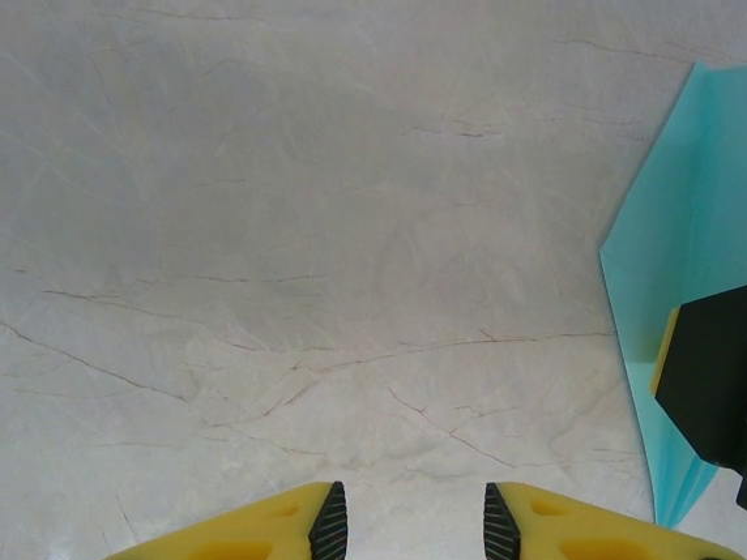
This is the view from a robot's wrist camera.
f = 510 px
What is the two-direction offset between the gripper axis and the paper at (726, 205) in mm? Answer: right 140; up 17
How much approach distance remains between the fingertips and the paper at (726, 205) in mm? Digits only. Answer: 156
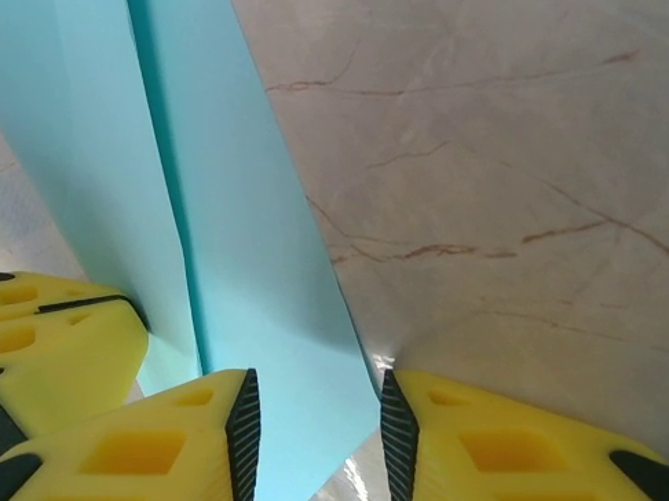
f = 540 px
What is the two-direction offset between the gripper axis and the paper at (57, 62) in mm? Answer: left 55; up 47
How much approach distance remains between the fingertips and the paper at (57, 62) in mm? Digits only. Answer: 45
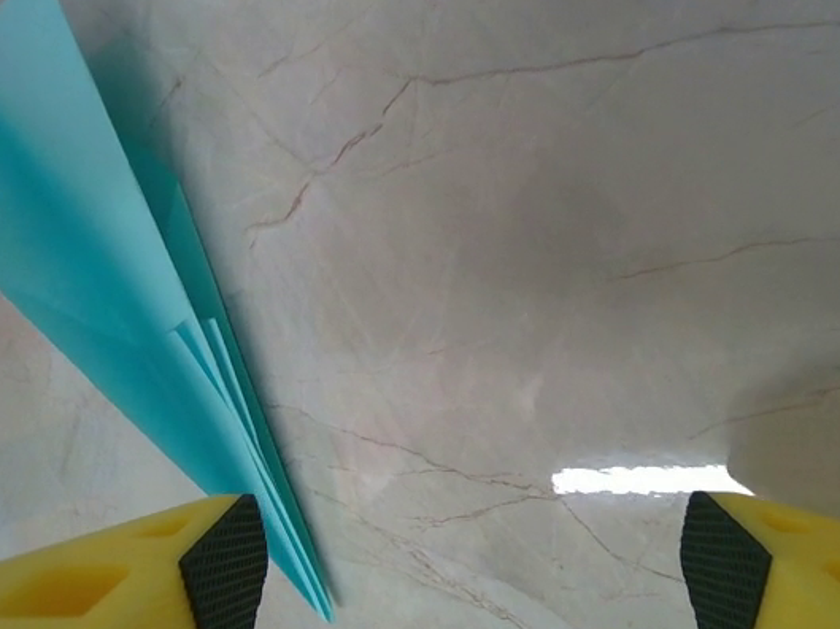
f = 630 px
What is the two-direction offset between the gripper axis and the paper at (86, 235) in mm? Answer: left 111; up 7
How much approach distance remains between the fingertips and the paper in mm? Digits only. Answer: 100
